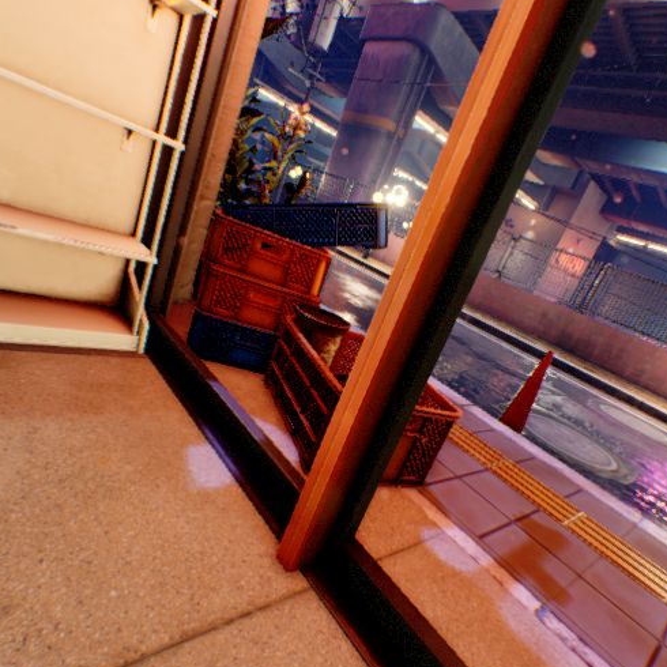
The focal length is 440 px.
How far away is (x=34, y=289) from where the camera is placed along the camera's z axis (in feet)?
7.46

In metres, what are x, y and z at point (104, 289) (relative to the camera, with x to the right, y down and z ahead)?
(-1.23, -0.22, 2.46)

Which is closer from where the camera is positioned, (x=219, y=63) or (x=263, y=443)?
(x=263, y=443)

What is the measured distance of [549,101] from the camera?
0.97 metres

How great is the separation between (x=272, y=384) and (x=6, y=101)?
1640 millimetres

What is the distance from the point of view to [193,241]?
10.4 ft

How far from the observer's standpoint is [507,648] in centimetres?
124

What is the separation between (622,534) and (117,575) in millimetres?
2510

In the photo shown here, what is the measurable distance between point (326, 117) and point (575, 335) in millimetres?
28366

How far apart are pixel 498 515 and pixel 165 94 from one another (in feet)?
8.50

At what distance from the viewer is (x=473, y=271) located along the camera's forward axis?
1075mm

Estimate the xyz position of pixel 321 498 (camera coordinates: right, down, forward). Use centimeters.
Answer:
(-3, 47, 119)

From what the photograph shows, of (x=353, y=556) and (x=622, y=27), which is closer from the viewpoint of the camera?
(x=353, y=556)

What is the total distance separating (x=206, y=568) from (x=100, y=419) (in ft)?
2.52

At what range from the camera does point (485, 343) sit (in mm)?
8541

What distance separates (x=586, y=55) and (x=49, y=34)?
64.7 feet

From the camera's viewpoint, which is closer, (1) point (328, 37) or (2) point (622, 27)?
(2) point (622, 27)

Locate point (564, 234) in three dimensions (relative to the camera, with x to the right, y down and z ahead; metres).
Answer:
(15.81, -6.60, 29.42)

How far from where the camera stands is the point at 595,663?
4.24 ft

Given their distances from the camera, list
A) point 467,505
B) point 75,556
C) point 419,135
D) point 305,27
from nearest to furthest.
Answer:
point 75,556 < point 467,505 < point 305,27 < point 419,135

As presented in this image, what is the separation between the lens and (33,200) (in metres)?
2.14

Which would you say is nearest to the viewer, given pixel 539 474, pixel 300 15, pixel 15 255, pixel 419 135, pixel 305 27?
pixel 15 255

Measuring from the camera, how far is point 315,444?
175cm
